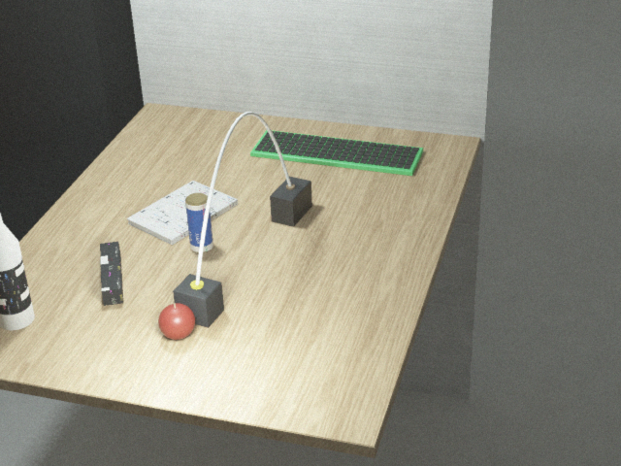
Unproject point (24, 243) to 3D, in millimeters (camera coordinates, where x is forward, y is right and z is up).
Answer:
(2558, -668, -24)

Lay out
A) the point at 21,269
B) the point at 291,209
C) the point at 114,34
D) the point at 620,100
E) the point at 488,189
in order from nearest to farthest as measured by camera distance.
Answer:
the point at 21,269
the point at 291,209
the point at 114,34
the point at 488,189
the point at 620,100

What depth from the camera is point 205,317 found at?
225.0cm

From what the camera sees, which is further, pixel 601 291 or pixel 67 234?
pixel 601 291

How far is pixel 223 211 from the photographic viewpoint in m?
2.636

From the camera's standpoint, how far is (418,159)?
2.806 metres

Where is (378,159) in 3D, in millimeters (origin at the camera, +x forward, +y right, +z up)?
(2798, 175, 187)

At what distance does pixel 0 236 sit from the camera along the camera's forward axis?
2.176m

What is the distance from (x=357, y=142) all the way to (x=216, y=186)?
1.321 ft

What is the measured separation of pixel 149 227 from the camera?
2569 millimetres

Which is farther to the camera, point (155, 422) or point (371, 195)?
point (155, 422)

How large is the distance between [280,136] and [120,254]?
63.4 cm

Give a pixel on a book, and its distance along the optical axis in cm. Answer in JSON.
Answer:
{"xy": [172, 213], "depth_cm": 262.0}

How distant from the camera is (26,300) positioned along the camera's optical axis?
2268 mm

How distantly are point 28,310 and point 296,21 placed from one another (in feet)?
3.568

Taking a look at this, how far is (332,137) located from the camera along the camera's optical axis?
2.914m

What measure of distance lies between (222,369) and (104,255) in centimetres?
45.3

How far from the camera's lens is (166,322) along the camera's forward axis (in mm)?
2197

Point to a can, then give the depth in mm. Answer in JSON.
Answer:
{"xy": [196, 220], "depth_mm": 2446}
